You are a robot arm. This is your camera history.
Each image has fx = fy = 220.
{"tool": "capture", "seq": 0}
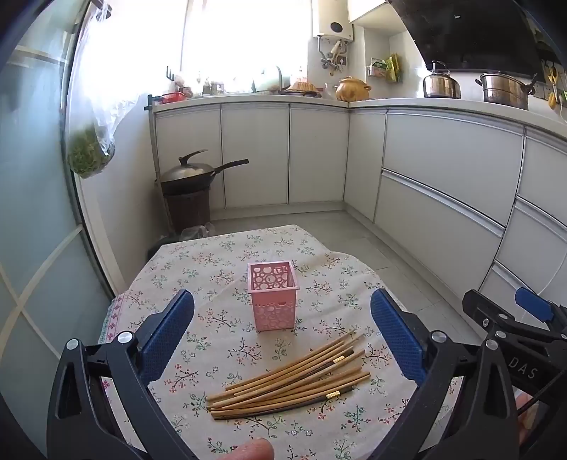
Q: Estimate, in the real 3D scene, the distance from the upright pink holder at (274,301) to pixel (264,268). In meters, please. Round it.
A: around 0.07 m
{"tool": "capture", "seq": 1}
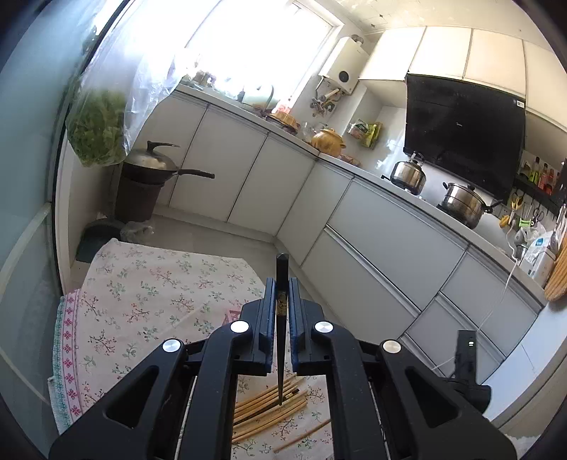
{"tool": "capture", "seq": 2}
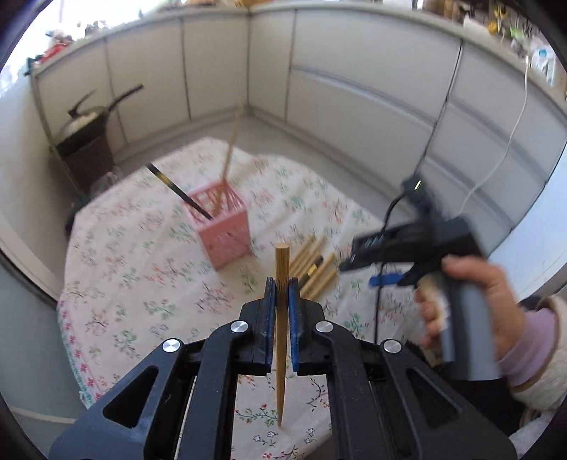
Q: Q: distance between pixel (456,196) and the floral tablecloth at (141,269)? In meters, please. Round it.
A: around 0.90 m
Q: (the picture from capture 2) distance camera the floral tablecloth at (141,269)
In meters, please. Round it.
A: around 0.30 m
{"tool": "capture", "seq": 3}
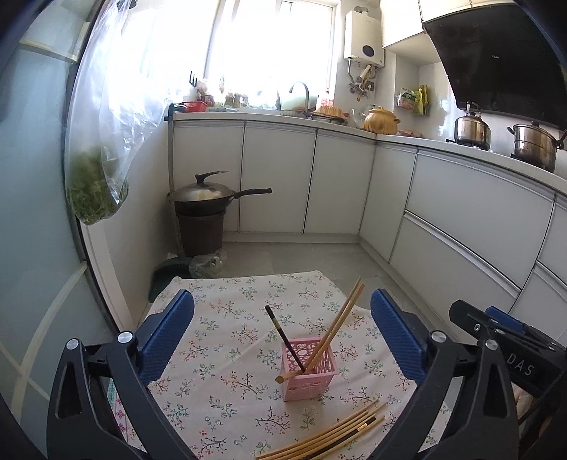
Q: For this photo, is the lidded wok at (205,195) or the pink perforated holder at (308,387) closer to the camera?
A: the pink perforated holder
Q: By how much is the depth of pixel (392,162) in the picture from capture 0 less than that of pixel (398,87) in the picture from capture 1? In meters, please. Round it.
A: 0.27 m
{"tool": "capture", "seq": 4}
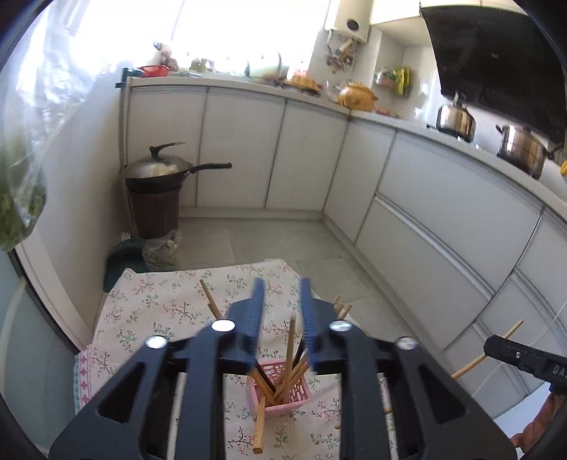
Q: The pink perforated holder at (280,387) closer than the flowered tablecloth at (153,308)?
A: yes
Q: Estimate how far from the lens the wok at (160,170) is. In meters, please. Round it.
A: around 0.73 m
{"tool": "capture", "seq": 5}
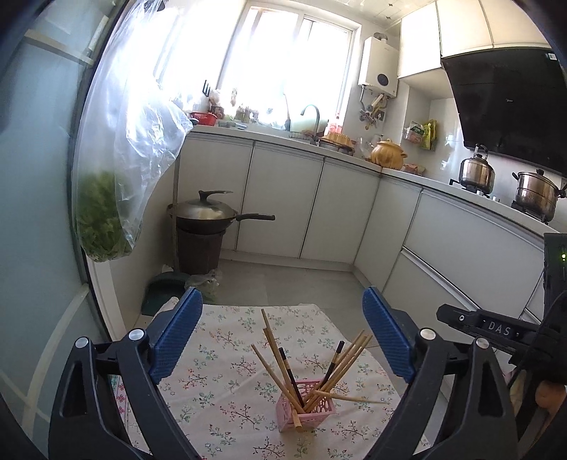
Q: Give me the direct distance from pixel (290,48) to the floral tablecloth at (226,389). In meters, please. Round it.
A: around 2.24 m
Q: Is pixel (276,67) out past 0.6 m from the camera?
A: yes
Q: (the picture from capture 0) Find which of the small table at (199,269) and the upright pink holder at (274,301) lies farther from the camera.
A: the small table
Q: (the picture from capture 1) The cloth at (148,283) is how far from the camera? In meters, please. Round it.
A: around 0.43 m
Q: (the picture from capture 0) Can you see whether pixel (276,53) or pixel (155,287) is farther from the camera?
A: pixel (276,53)
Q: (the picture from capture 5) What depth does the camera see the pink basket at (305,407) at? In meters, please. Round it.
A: around 0.29 m
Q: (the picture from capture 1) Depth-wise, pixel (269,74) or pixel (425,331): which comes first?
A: pixel (425,331)
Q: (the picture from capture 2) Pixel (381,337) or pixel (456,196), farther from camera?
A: pixel (456,196)
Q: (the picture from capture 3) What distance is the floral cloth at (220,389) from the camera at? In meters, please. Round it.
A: around 0.30 m
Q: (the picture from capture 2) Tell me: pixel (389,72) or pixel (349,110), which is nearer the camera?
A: pixel (389,72)
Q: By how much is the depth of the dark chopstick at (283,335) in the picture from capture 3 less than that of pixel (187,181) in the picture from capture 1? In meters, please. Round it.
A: 0.85 m
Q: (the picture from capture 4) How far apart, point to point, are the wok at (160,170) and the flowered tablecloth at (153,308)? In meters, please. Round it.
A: around 0.57 m
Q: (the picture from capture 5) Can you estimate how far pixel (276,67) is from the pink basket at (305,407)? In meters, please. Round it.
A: around 2.10 m
